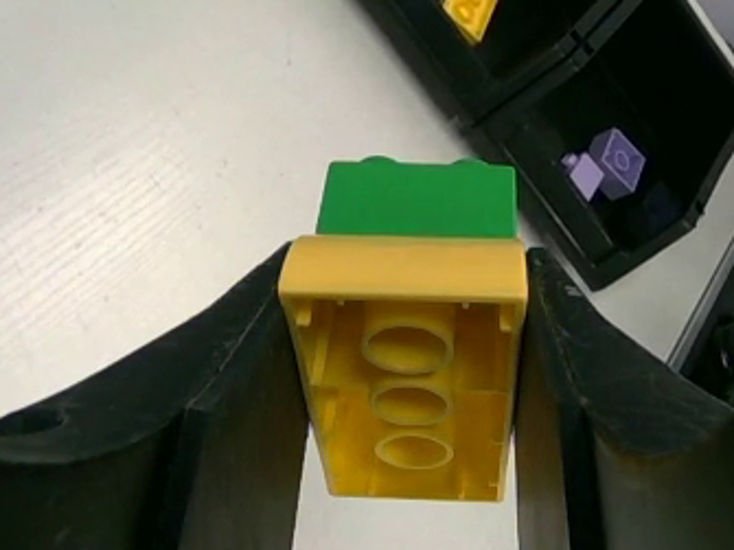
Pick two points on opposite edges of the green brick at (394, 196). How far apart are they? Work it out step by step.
Actual size ≈ 3.0 cm
Edges: (323, 195), (516, 199)
Apparent size = √((516 − 323)² + (199 − 195)²) = 193 px
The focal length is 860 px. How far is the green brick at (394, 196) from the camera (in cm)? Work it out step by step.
Depth = focal length × actual size ÷ apparent size = 860 × 3.0 ÷ 193 = 13.4 cm
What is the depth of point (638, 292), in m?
0.549
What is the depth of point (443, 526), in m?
0.405
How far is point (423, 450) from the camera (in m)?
0.145
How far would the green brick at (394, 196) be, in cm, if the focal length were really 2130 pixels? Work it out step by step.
Depth = focal length × actual size ÷ apparent size = 2130 × 3.0 ÷ 193 = 33.1 cm
